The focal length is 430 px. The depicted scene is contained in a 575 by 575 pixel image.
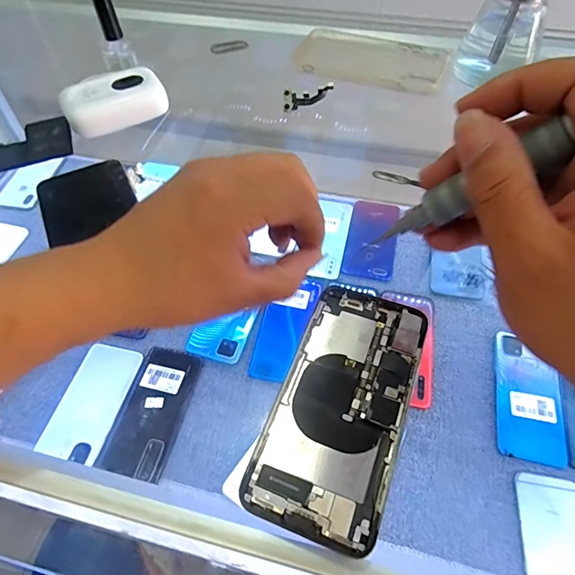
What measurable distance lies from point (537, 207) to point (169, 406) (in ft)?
1.505

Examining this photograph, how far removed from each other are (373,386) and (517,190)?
5.14 inches

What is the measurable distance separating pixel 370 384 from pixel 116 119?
0.320 m

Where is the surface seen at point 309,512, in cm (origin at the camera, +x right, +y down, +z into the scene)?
(1.1, 11.0, 21.1)

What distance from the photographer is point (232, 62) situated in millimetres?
862

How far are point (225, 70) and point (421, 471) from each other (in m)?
0.803

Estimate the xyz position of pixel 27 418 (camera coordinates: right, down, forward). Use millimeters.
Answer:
(-312, 158, 515)

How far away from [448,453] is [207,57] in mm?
962

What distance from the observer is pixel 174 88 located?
1.031m

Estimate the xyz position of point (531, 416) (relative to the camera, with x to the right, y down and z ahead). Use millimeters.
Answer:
(284, 150, 499)

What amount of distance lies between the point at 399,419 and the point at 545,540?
0.332 metres

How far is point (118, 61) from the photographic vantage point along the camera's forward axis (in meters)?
0.429

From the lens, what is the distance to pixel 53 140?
0.380 m

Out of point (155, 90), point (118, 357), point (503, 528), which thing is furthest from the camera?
point (118, 357)

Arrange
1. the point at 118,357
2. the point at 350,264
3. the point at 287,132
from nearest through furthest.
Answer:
the point at 118,357
the point at 350,264
the point at 287,132

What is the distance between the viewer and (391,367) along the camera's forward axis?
0.822ft

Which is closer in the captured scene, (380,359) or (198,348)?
(380,359)

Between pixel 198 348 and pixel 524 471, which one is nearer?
pixel 524 471

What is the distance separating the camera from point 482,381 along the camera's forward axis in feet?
1.752

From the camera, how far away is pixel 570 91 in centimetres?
15.3

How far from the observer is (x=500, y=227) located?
16.7 cm

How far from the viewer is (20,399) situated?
0.529 meters

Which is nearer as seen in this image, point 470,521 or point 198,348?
point 470,521
